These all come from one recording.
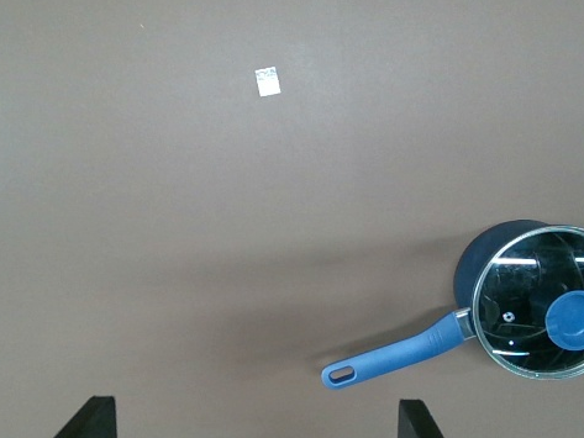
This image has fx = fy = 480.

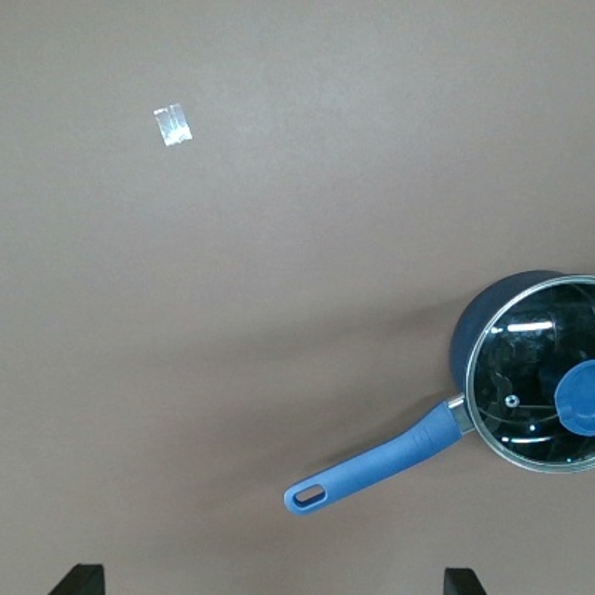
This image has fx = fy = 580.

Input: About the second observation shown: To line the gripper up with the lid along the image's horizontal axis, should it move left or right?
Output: right
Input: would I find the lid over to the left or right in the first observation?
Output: right
